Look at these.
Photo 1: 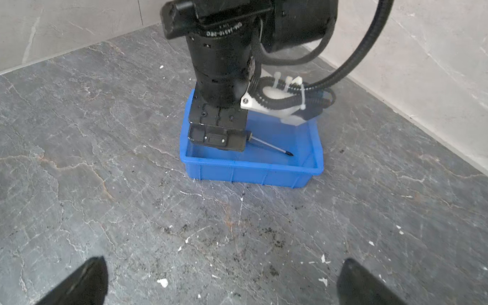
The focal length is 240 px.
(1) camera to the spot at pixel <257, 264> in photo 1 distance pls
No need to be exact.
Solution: around 32 cm
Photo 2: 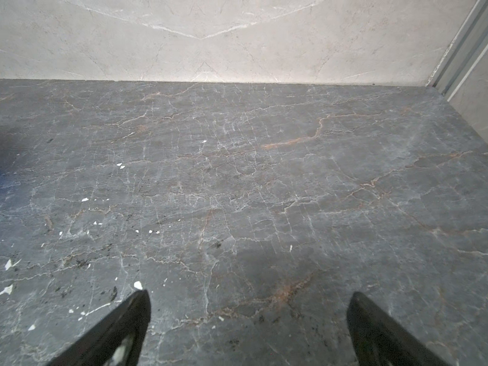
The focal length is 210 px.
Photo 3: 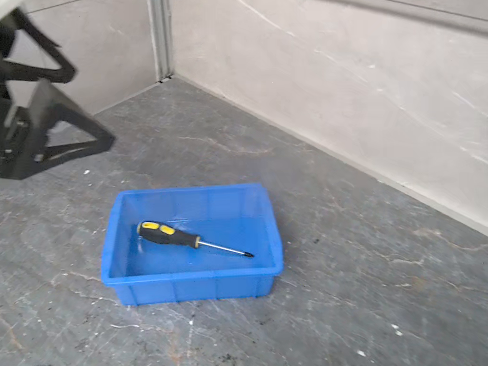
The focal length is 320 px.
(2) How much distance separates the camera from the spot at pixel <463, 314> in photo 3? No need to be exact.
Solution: around 39 cm
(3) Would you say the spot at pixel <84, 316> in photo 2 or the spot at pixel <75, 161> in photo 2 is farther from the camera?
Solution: the spot at pixel <75, 161> in photo 2
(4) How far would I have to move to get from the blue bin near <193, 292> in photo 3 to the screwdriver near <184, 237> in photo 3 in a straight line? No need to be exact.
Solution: around 8 cm
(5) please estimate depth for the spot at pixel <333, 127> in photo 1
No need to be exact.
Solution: around 46 cm
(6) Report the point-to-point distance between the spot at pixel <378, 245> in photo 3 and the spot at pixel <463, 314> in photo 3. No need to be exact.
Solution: around 11 cm
